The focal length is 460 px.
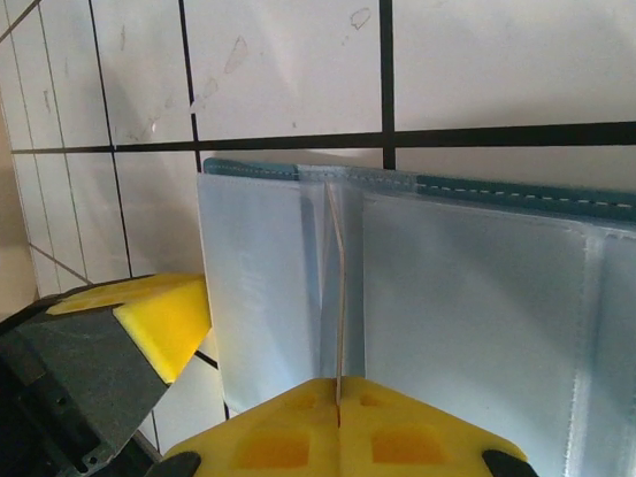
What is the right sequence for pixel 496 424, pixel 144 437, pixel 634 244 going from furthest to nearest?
pixel 144 437 > pixel 496 424 > pixel 634 244

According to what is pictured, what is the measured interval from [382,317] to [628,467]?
58 mm

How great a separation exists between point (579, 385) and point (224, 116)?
0.137 m

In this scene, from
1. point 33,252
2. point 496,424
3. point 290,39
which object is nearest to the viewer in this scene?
point 496,424

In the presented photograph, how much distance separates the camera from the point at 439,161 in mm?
103

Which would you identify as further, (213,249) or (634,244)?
(213,249)

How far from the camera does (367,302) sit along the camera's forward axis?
4.75 inches

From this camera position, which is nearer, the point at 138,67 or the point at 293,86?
the point at 293,86

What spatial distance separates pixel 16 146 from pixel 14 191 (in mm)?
110

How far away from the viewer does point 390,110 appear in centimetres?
11.0

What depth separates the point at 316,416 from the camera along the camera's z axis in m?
0.074

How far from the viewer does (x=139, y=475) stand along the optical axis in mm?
328

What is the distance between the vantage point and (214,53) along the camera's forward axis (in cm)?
16.3

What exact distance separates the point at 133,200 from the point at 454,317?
0.200 metres

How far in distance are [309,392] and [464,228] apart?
4.6cm

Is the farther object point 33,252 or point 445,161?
point 33,252

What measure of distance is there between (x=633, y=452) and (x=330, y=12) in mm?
118

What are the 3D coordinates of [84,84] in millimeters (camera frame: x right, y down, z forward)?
(-139, -92, 271)

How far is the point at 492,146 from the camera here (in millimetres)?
93

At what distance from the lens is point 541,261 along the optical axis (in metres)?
0.085

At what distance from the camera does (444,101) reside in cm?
9.9

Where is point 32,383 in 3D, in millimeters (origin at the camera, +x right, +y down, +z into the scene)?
(-102, 52, 164)

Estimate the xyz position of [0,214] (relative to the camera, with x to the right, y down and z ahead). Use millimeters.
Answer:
(-381, -29, 549)
